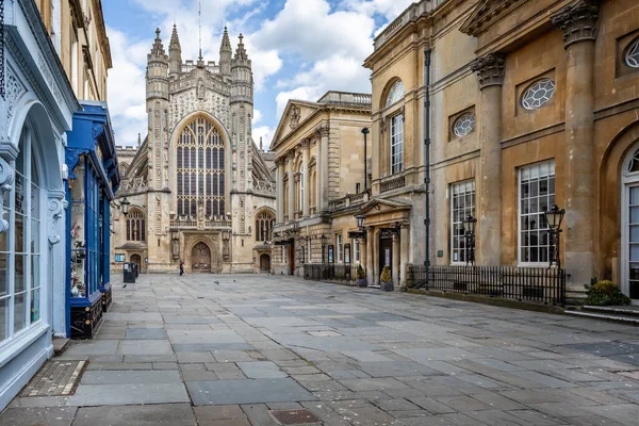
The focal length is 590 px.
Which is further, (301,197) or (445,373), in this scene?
(301,197)

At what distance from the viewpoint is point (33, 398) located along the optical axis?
19.8 feet

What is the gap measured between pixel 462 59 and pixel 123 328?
16.0 m

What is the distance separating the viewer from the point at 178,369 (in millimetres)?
7812

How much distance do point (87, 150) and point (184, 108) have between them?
52.8m

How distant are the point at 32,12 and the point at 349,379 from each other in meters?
5.31

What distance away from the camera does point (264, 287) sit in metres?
29.6

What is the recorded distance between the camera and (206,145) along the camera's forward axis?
61.6 m

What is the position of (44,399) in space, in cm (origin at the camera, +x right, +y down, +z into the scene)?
(-278, 188, 599)

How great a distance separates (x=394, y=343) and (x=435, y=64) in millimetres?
16670

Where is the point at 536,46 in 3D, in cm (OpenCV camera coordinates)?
(639, -491, 1750)

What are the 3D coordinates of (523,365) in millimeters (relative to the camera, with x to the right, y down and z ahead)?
(2798, 2097, 8148)

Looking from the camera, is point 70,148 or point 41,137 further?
point 70,148

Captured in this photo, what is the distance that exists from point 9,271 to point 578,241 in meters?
13.0

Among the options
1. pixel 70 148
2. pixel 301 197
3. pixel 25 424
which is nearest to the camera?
pixel 25 424

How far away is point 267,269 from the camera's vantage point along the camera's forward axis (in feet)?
205

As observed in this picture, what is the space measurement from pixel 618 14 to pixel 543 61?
295 cm

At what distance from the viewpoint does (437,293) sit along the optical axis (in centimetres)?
2128

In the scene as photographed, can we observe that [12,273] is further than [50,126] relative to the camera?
No

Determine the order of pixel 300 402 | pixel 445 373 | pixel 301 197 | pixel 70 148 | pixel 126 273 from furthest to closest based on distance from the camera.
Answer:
pixel 301 197 > pixel 126 273 > pixel 70 148 > pixel 445 373 > pixel 300 402

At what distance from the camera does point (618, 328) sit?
1189 centimetres

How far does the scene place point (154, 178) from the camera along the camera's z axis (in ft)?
195

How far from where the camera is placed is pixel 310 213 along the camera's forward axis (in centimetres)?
4156
